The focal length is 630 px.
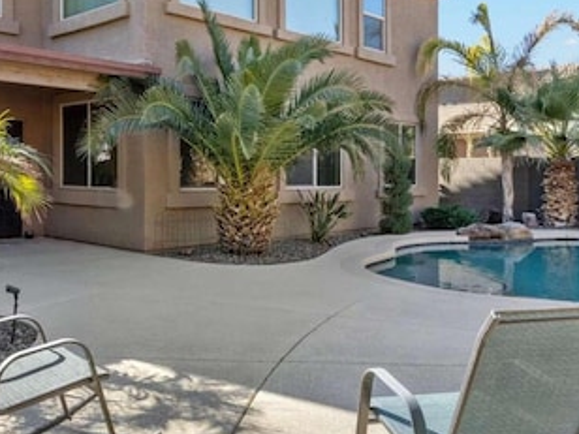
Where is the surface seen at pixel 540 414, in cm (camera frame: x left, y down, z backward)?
(-103, 81, -283)

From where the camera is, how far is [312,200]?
14.6 meters

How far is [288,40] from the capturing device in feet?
46.8

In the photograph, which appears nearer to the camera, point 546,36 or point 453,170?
point 546,36

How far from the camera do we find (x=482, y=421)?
2.74 meters

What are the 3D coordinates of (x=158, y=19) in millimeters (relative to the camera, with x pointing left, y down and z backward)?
(2506, -3786, -11488)

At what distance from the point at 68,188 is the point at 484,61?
11809 mm

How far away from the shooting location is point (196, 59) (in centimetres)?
1134

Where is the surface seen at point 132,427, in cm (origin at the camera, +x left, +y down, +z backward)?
(103, 135, -408)

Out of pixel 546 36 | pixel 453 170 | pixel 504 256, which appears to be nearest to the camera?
pixel 504 256

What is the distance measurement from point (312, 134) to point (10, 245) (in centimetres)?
659

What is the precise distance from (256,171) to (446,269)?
436 cm

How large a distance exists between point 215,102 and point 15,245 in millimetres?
5338

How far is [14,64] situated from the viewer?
9.50 meters

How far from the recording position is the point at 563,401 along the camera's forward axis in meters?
2.84

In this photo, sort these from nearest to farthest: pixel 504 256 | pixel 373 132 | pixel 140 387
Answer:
pixel 140 387, pixel 373 132, pixel 504 256

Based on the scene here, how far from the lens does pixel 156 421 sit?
4.18 m

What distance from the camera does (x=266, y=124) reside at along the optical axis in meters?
10.4

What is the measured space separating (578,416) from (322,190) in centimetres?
1242

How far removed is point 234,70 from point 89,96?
3303 mm

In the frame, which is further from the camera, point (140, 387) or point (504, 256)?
point (504, 256)

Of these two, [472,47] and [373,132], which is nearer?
[373,132]

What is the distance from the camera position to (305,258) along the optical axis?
11774 millimetres
